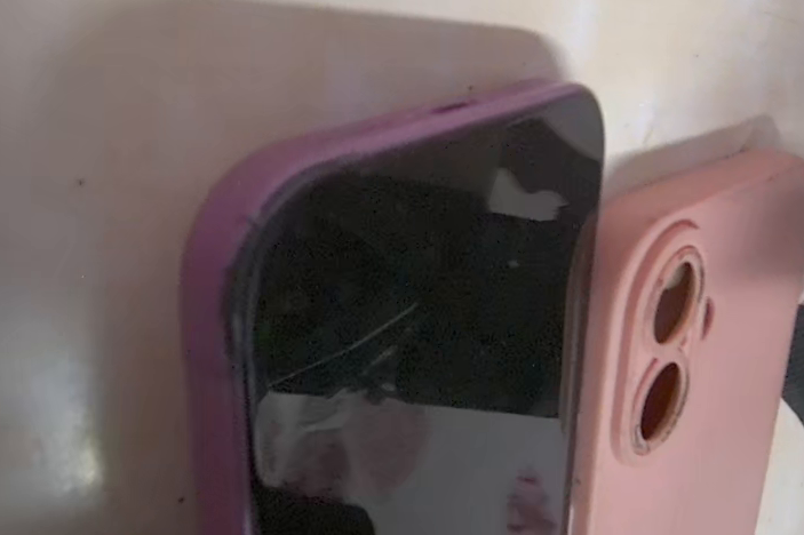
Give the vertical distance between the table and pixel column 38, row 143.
0.0 cm
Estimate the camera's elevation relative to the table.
7.0 cm
